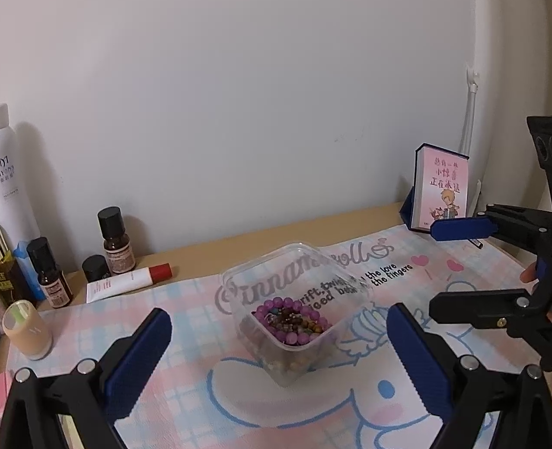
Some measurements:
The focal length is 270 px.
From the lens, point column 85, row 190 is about 11 in away.
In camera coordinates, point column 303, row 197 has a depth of 18 in.
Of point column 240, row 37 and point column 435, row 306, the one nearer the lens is point column 435, row 306.
